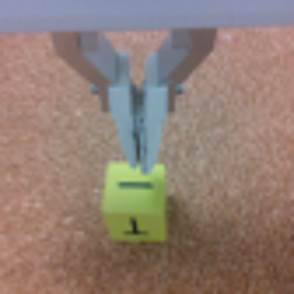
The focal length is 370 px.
Edge to edge, the yellow block spans 3.5 centimeters.
The distance between the lens and the yellow block is 20.4 centimeters.
